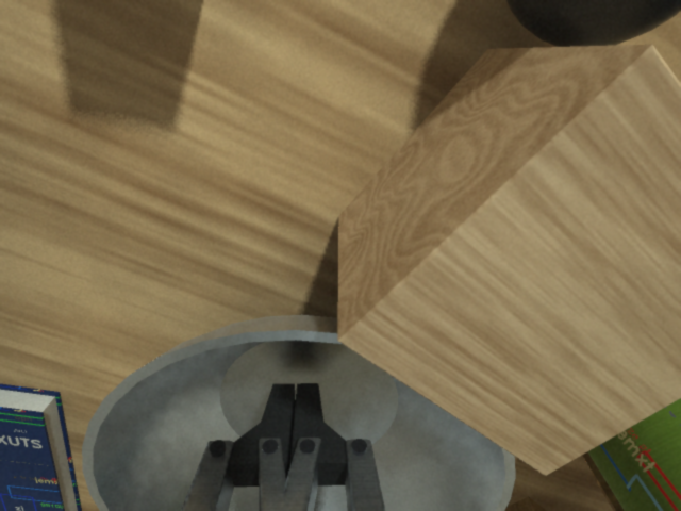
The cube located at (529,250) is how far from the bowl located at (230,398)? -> 13.1 cm
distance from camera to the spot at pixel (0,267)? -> 13.0 cm
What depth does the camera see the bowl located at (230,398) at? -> 15.3 cm
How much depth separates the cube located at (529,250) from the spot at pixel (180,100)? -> 4.6 cm
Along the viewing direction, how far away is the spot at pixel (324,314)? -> 13.9 cm
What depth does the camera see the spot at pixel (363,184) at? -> 11.7 cm
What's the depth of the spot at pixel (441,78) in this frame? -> 10.3 cm
